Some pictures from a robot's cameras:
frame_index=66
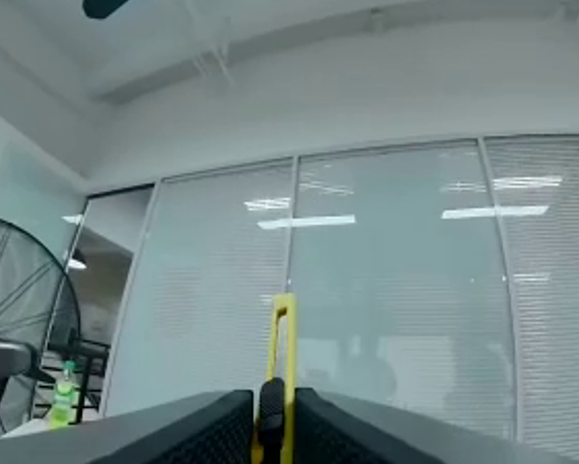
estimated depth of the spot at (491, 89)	1.7 m
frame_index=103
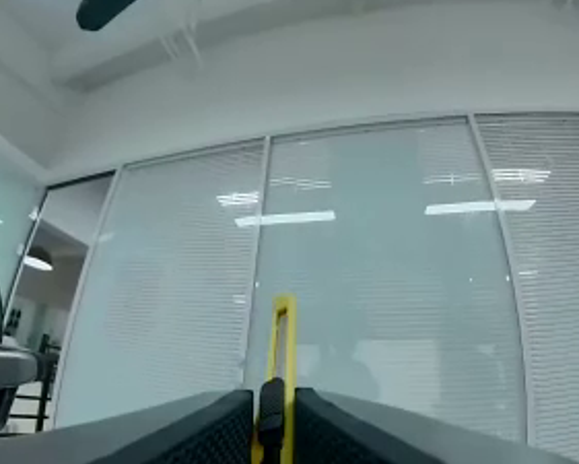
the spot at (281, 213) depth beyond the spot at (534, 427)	0.7 m
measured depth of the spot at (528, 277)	1.1 m
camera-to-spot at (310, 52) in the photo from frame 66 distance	2.3 m
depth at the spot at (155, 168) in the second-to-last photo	2.3 m
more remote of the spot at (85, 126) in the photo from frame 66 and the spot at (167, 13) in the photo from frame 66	the spot at (85, 126) in the photo from frame 66
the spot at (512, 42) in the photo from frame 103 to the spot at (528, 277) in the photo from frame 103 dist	1.6 m
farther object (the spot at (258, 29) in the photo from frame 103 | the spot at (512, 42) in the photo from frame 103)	the spot at (258, 29) in the photo from frame 103
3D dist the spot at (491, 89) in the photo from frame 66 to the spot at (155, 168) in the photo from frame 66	2.4 m
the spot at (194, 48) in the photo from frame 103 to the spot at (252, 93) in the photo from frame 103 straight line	0.5 m
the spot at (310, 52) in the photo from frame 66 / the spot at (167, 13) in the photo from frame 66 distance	1.2 m
